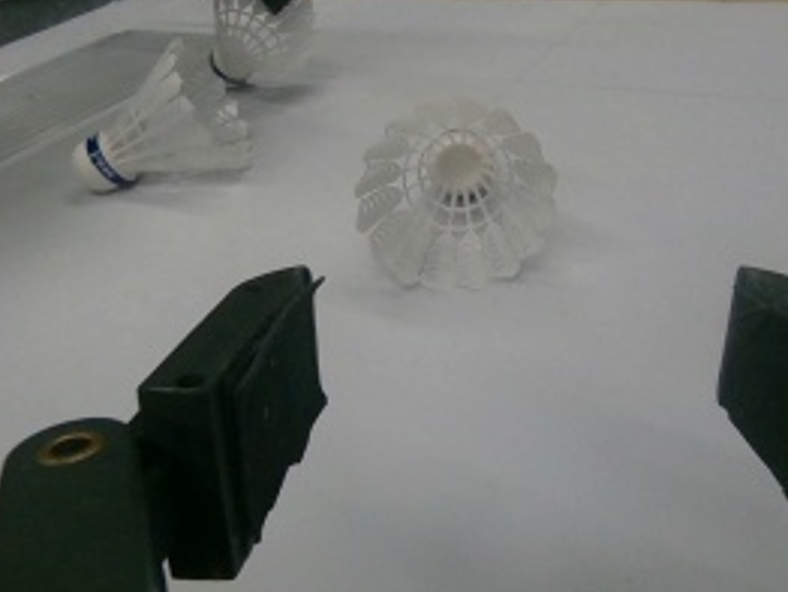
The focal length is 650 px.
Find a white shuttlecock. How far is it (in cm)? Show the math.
Location: (452, 190)
Opposite edges: (356, 193), (551, 193)
Span in pixels = 551 - 356 = 195 px
True span: about 6.3 cm
Depth = focal length * true span / span in pixels = 650 * 6.3 / 195 = 21.0 cm
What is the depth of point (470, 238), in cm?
22.4
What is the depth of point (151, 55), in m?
0.483
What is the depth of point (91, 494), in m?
0.061
